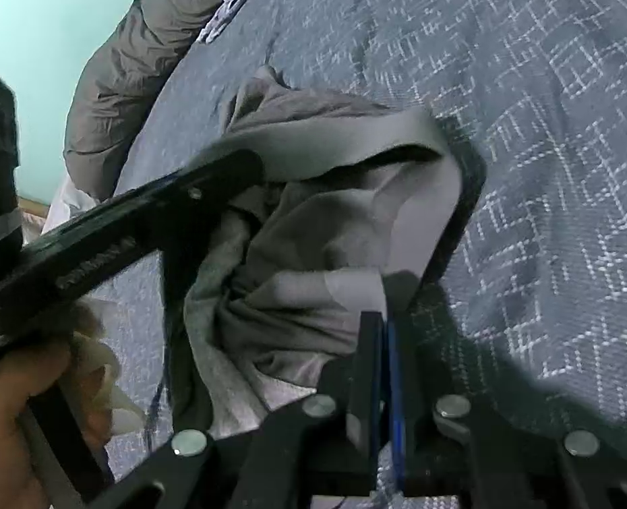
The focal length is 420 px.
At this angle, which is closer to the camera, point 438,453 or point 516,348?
point 438,453

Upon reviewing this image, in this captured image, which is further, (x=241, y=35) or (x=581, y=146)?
(x=241, y=35)

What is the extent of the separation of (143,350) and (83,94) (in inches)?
34.04

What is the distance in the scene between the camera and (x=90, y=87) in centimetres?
88.7

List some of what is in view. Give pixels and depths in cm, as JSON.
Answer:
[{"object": "garment", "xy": [383, 140], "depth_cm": 13.8}]

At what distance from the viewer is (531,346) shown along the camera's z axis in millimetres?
97

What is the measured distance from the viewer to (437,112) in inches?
5.91

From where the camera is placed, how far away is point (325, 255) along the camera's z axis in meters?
0.15

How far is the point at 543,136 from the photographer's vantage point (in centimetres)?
10.9

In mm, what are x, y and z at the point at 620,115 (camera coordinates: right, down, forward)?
(84, -38, 87)

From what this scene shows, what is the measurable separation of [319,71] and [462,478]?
237 mm

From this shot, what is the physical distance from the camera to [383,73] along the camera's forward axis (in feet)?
0.61

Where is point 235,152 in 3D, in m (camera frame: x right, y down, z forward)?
(-0.036, -0.045, 0.179)

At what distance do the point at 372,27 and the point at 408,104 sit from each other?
78mm

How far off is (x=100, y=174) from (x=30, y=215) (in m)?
1.27

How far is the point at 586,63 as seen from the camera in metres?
0.10

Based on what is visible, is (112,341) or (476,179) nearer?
(476,179)

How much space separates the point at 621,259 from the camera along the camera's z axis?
3.21 inches
